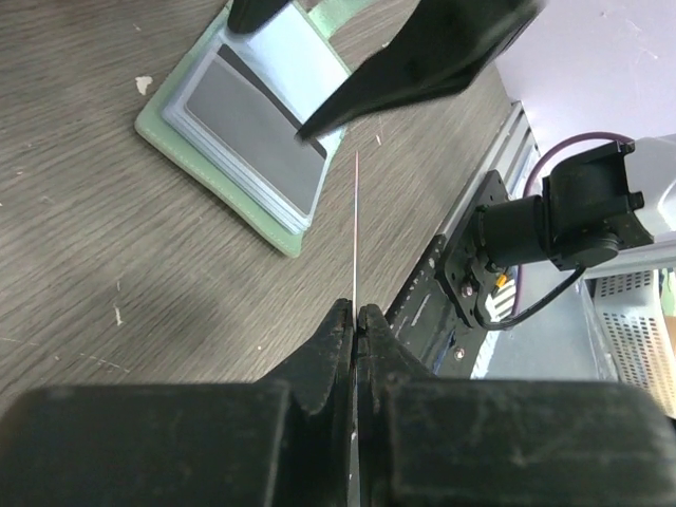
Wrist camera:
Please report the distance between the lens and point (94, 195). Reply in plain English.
Measured from the camera, point (94, 195) is 18.7 cm away.
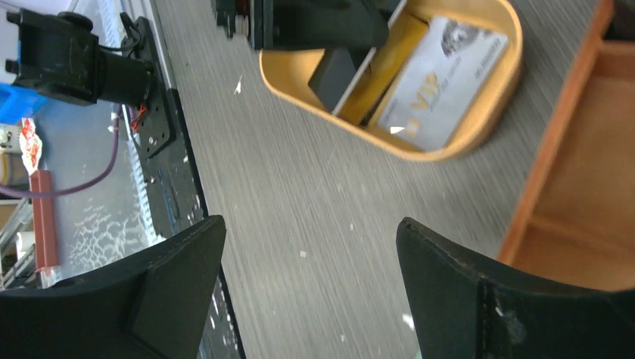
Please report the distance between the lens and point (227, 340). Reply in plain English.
Measured from the camera, point (227, 340) is 35.5 cm away.
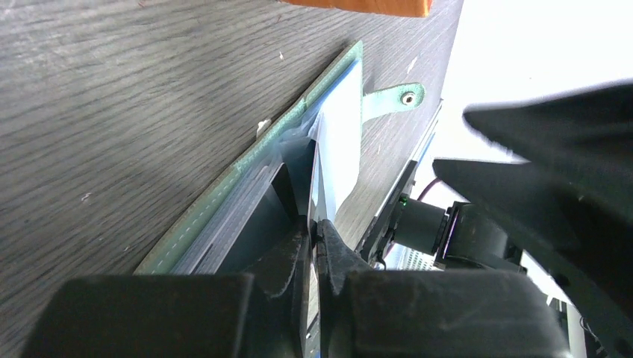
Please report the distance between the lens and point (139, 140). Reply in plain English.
Measured from the camera, point (139, 140) is 7.6 cm away.
